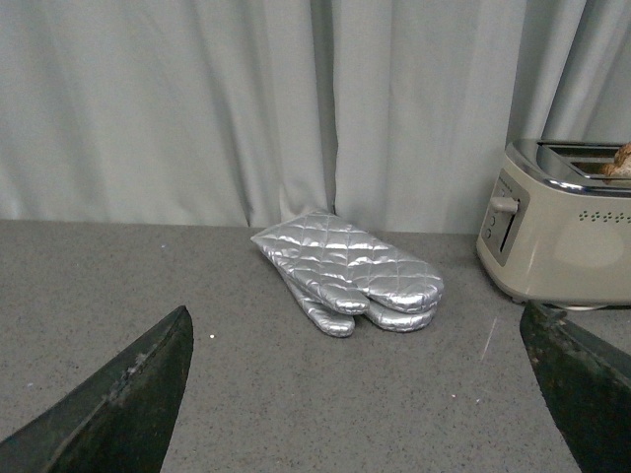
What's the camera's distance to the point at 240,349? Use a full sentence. Measured from the camera, the point at 240,349 is 45.3 cm away.
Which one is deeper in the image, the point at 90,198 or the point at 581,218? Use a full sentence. Of the point at 581,218 and the point at 90,198, the one farther from the camera is the point at 90,198.
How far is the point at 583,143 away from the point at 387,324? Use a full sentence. In the real scene, the point at 583,143 and the point at 387,324 are separated by 38.9 cm, point to point.
